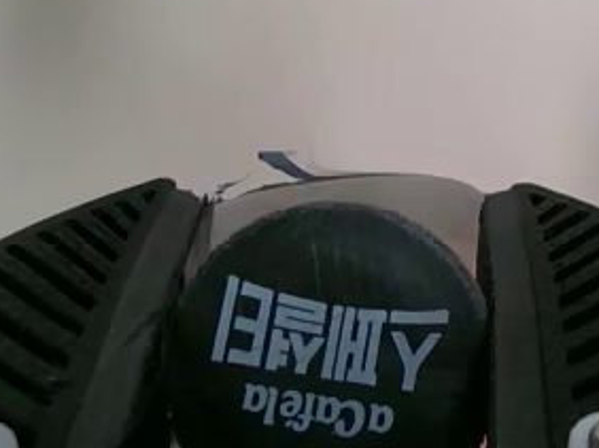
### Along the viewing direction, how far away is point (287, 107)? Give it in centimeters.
around 38.1 centimeters

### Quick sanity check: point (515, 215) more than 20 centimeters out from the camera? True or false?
false

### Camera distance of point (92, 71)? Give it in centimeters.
around 41.7 centimeters

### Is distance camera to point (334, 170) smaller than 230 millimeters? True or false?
false

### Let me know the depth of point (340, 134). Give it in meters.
around 0.370 meters

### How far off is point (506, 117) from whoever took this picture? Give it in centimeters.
around 35.0 centimeters

